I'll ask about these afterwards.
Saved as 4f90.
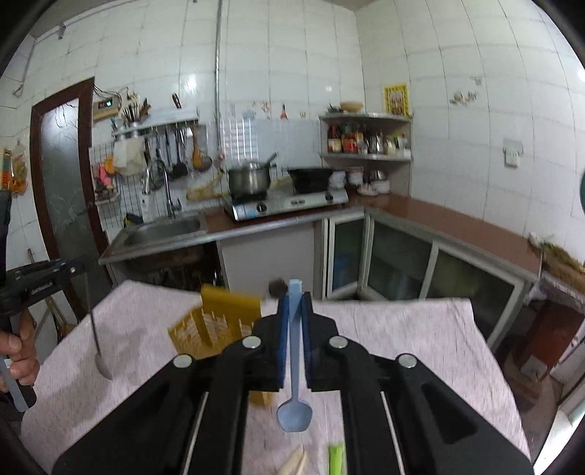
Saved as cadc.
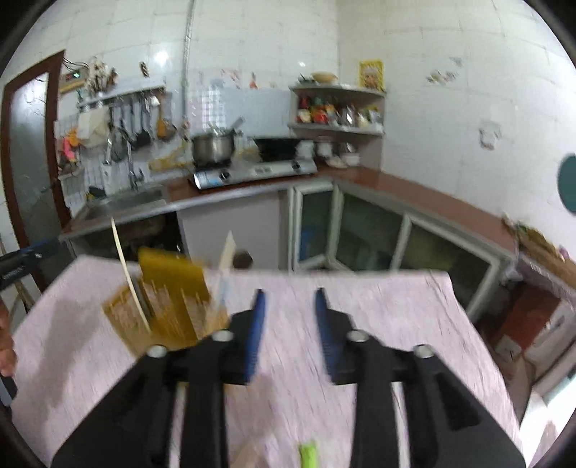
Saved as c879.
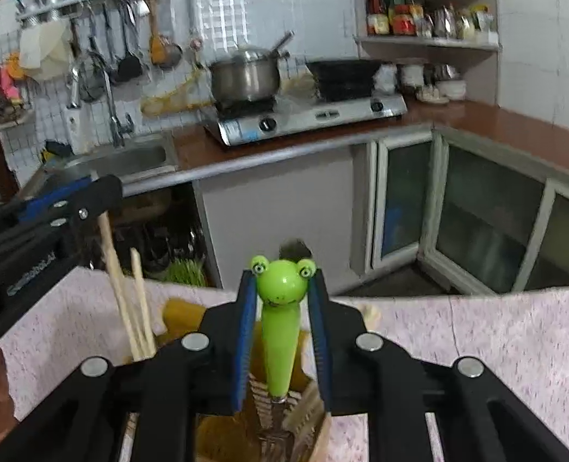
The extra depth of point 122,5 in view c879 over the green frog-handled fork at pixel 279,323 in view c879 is 32.7 inches.
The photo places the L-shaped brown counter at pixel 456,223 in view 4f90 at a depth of 41.6 inches.
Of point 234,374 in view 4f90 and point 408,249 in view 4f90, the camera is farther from point 408,249 in view 4f90.
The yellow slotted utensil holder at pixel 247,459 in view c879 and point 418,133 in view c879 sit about 46.8 inches from each other.
